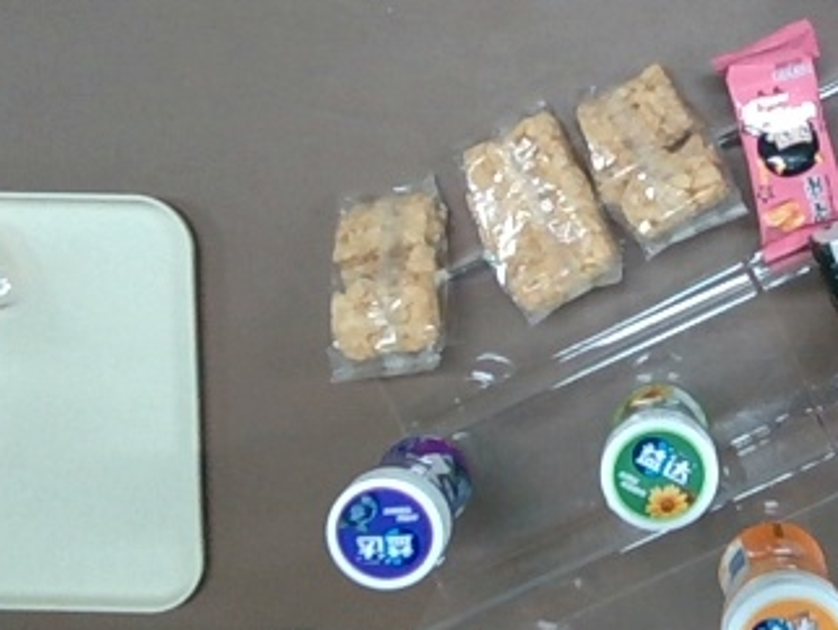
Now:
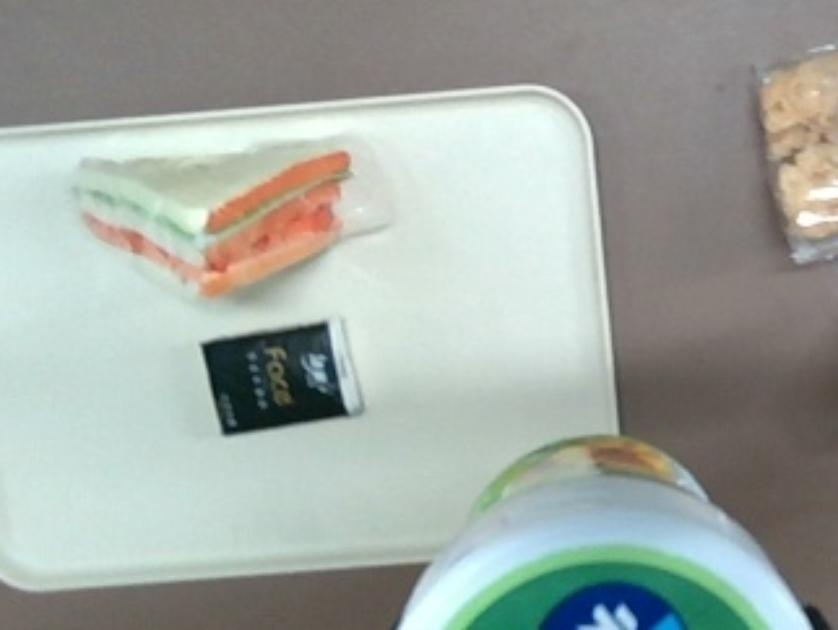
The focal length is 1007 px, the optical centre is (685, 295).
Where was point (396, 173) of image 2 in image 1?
[24, 258]
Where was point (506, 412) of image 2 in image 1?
[103, 482]
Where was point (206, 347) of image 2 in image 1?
out of view
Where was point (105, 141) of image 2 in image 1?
out of view
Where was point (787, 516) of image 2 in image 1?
[353, 604]
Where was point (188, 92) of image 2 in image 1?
out of view
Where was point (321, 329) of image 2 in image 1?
out of view
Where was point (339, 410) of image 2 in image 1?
out of view
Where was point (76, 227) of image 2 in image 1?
out of view
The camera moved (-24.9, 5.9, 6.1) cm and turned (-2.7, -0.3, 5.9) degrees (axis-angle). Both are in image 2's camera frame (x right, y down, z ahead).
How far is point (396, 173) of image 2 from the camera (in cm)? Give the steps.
In image 1: (24, 258)
Lens distortion: too large to triangulate
Depth by eye ≈ 55.7 cm
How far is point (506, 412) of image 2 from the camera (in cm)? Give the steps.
In image 1: (103, 482)
Lens distortion: small
Corrected for the turn = (103, 482) rotated by (2.7, 0.3, -5.9) degrees = (135, 491)
Disparity in x = 135 - 506 = -371 px
Pixels from centre = 135 - 685 = -550 px
Depth = (focal length × move right - pixels from centre × move ahead) / disparity = (1007 × (-24.9) - (-550) × 6.1) / (-371) = (-25074.3 - (-3355)) / (-371) = -21719.3 / (-371) = 58.5 cm
